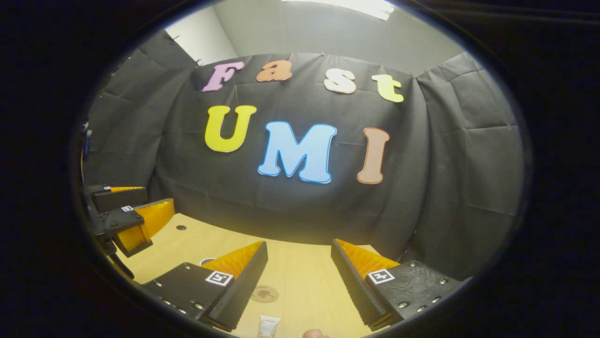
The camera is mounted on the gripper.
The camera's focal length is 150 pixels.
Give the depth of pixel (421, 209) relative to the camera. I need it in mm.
approximately 567mm
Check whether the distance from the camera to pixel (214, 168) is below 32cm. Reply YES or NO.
NO
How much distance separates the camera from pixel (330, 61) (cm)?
approximately 64.8cm
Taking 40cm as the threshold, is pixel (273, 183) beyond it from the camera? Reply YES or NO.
YES
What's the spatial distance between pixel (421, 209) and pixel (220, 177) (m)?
approximately 1.052m
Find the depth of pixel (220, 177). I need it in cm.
approximately 69.9cm
